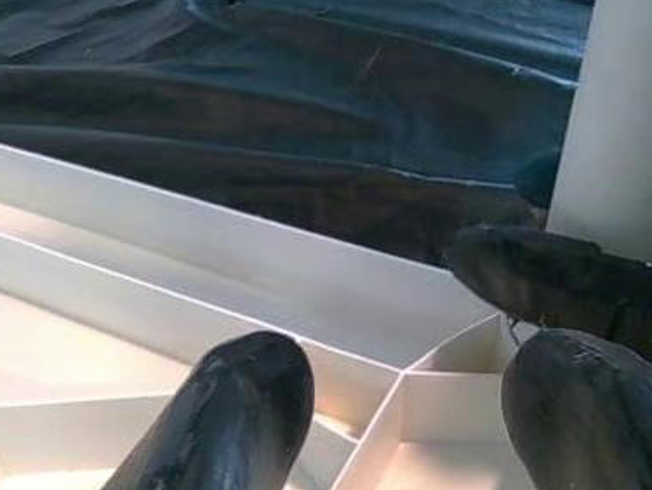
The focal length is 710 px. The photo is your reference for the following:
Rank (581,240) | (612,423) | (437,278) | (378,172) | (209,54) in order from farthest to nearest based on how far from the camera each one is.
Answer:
(209,54)
(378,172)
(437,278)
(581,240)
(612,423)

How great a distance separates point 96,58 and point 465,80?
228mm

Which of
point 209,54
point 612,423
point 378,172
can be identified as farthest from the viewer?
point 209,54

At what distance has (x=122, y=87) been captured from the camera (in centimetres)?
40.3

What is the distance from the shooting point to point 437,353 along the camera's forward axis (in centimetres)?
21.4

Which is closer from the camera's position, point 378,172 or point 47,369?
point 47,369

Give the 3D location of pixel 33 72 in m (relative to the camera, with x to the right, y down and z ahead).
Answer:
(-0.169, -0.099, 0.419)

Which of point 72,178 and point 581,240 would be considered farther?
point 72,178

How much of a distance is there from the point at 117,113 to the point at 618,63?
0.28 metres

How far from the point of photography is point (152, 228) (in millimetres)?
285

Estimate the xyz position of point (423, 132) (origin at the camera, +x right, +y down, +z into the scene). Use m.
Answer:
(0.053, -0.059, 0.376)

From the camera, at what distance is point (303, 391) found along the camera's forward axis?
0.308 feet

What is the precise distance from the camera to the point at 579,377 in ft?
0.25

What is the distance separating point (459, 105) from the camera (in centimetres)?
40.4

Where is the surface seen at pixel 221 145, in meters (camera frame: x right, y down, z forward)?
(-0.051, -0.049, 0.358)

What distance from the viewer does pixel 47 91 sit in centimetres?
40.4

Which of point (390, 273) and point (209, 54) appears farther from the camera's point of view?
point (209, 54)

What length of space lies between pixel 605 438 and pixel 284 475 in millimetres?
41

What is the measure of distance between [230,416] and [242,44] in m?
0.43

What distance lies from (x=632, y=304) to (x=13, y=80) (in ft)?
1.21

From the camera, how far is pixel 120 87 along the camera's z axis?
40.4 cm

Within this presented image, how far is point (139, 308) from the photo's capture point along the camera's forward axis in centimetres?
24.1

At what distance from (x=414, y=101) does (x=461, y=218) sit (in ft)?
0.41
